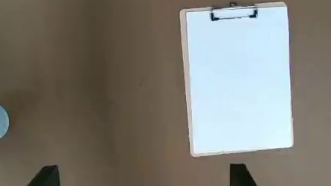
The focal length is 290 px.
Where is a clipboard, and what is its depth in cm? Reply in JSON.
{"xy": [240, 80], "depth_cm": 60.2}
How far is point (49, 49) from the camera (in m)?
0.590
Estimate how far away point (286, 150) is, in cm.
61.5
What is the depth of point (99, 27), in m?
0.590
